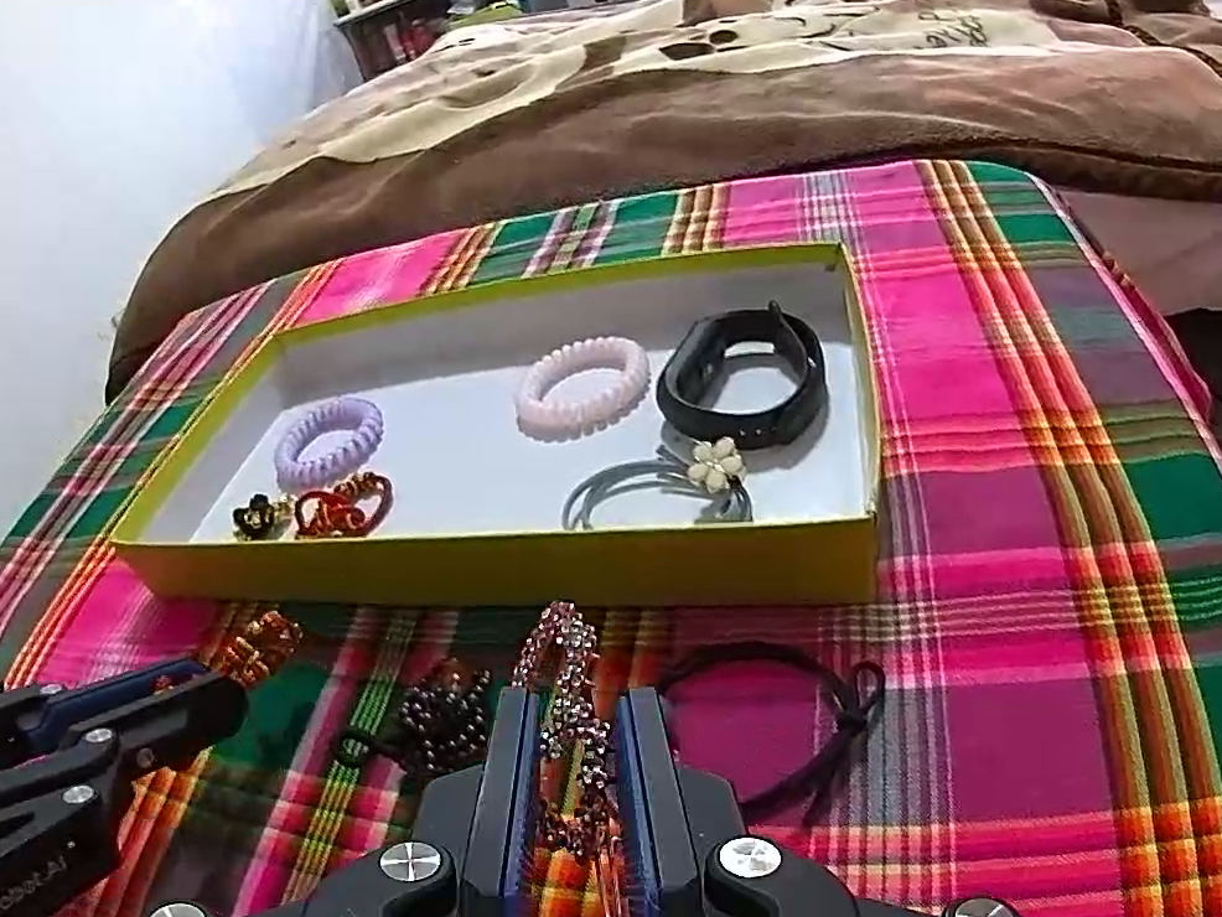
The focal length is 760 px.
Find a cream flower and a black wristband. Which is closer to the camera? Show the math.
Cream flower: at (715, 464), depth ~ 22.1 cm
Black wristband: at (695, 362), depth ~ 26.1 cm
Comparison: 22.1 < 26.1
Answer: cream flower
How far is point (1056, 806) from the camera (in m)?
0.136
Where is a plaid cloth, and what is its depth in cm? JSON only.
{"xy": [1102, 742], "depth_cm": 14.1}
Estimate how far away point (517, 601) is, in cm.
22.4
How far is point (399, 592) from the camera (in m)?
0.236
